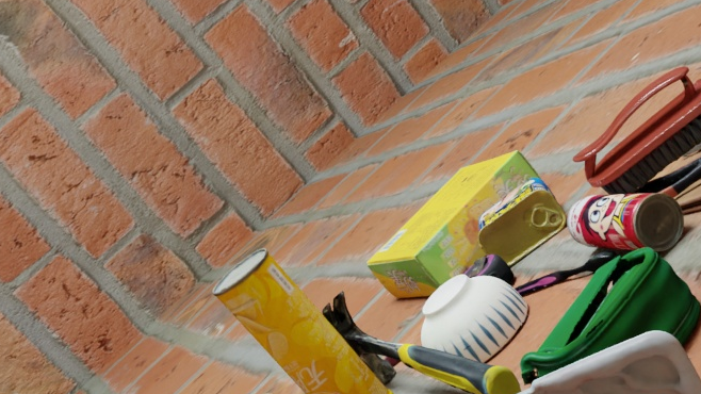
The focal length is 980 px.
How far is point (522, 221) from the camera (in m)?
1.125
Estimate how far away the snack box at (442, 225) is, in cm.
128.4
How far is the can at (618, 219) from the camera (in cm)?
94.1
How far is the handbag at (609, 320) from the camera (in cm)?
77.3
